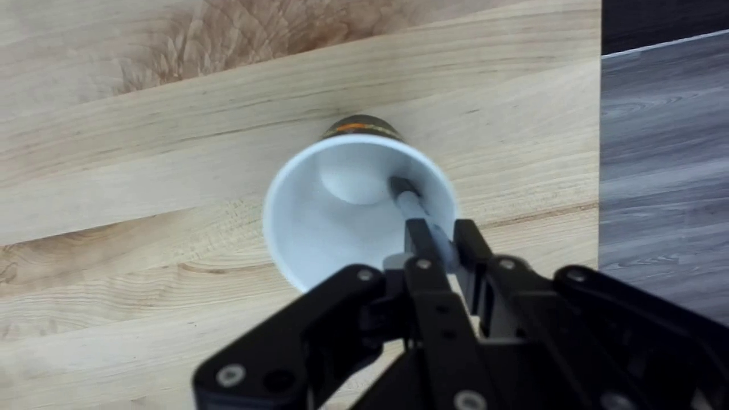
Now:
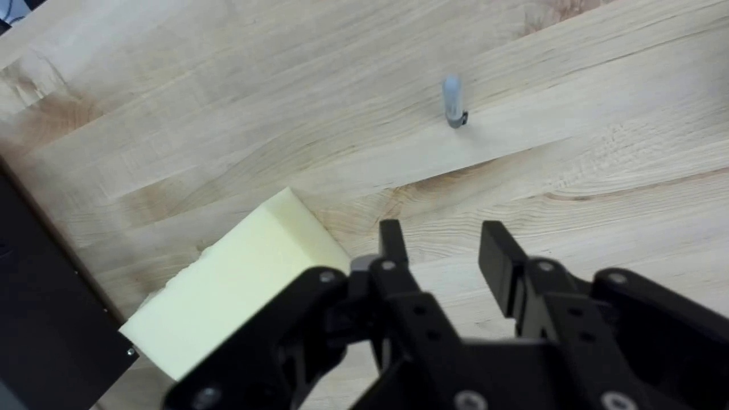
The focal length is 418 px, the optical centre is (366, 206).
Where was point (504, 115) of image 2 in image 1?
[119, 176]
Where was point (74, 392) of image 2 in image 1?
out of view
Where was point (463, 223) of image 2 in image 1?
[95, 291]
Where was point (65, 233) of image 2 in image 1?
out of view
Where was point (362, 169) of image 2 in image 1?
out of view
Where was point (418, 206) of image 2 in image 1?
[38, 269]
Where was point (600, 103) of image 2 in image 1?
[217, 176]
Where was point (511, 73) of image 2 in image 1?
[118, 131]
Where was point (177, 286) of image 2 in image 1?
out of view
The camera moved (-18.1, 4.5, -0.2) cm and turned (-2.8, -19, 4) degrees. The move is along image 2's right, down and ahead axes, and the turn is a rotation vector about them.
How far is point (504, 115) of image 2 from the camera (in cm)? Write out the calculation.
Same point in image 1: (119, 176)
Lens distortion: small
Without the rotation = (119, 176) rotated by (2.8, 19, -4) degrees = (278, 171)
Disparity in x = 278 - 504 = -226 px
Pixels from centre = 278 - 366 = -88 px
Depth = (focal length · move right - pixels from centre · move ahead) / disparity = (418 · (-18.1) - (-88) · (-0.2)) / (-226) = (-7565.8 - 17.6) / (-226) = -7583.4 / (-226) = 33.6 cm
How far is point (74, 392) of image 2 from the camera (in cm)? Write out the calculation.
Same point in image 1: out of view, so can't triangulate
Depth by eye ≈ 50.6 cm
